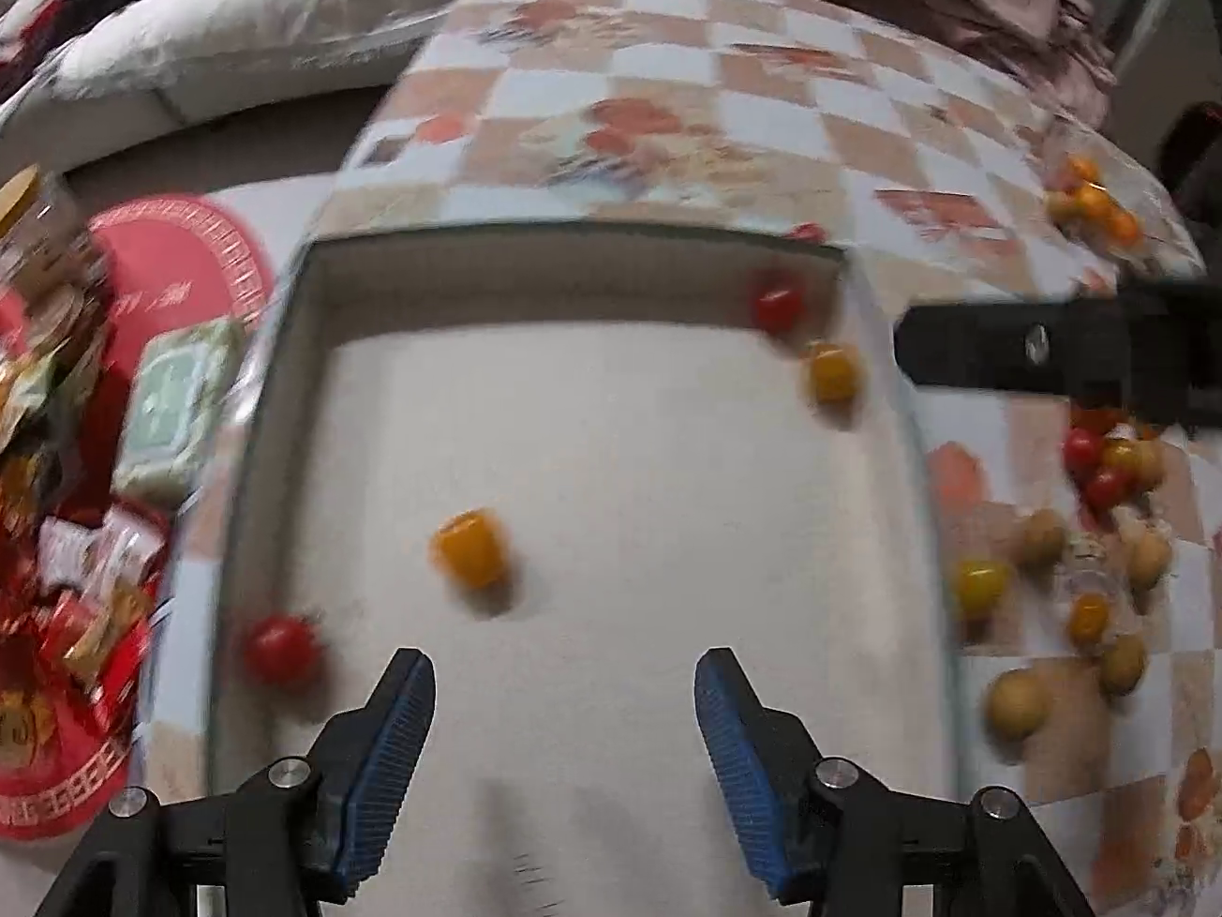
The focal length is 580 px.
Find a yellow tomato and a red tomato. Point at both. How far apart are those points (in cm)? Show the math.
Yellow tomato: pixel (470, 547), depth ≈ 15.9 cm
Red tomato: pixel (280, 647), depth ≈ 14.7 cm
Gap across the image ≈ 6.2 cm
Depth gap = 15.9 - 14.7 = 1.2 cm
Straight-line distance = sqrt(gap across the image^2 + depth gap^2) = sqrt(6.2^2 + 1.2^2) = 6.3 cm
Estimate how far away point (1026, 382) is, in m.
0.08
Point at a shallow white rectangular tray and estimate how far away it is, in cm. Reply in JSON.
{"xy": [881, 363], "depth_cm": 17.4}
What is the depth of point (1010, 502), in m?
0.19
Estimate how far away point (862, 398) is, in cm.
18.9
